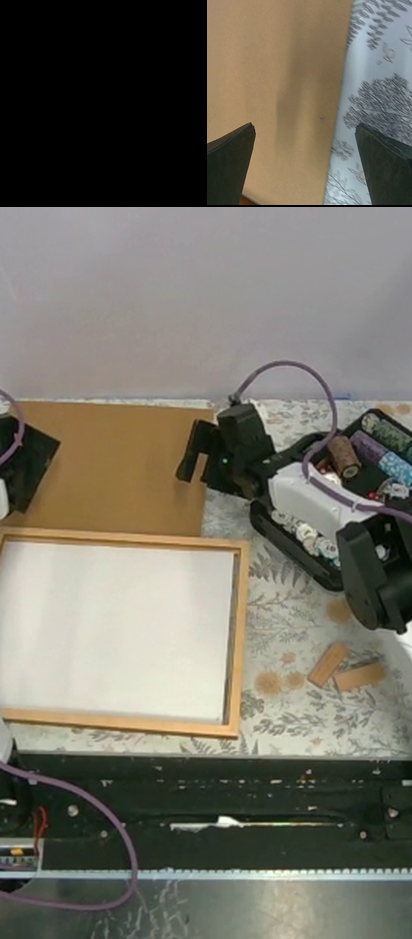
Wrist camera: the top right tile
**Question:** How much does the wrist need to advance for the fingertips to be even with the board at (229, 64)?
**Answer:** About 96 millimeters, forward only.

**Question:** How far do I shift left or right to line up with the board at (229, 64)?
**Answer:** It's 90 millimeters to the left.

